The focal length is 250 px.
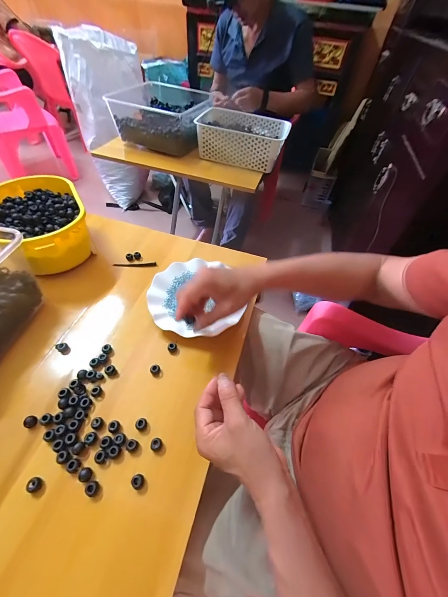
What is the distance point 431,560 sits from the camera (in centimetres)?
18.7

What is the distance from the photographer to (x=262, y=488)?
9.63 inches

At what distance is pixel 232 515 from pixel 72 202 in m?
0.624

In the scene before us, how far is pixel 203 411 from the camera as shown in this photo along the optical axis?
1.000ft

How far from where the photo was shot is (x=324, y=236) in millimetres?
1573

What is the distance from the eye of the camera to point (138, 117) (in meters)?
0.862

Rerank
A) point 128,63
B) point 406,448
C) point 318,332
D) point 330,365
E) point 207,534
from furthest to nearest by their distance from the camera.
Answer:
point 128,63
point 318,332
point 330,365
point 207,534
point 406,448

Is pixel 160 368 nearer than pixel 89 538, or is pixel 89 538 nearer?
pixel 89 538

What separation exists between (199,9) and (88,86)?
70.1cm

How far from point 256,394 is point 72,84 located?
1639 millimetres

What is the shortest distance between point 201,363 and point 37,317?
0.976 ft

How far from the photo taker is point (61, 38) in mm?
1099

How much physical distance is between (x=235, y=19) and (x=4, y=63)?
1683mm

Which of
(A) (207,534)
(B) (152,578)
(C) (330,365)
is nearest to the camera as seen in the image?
(B) (152,578)

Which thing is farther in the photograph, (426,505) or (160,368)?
(160,368)

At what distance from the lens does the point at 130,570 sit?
0.268 meters

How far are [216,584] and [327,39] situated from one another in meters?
2.050

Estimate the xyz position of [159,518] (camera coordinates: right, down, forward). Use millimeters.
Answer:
(-78, 266, 301)

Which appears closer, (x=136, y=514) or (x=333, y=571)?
(x=333, y=571)

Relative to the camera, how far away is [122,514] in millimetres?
294

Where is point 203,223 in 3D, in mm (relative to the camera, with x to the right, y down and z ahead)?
(-110, -407, 1348)

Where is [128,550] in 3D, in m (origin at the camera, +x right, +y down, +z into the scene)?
(-0.107, 0.281, 0.277)

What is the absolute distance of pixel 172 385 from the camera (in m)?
0.403
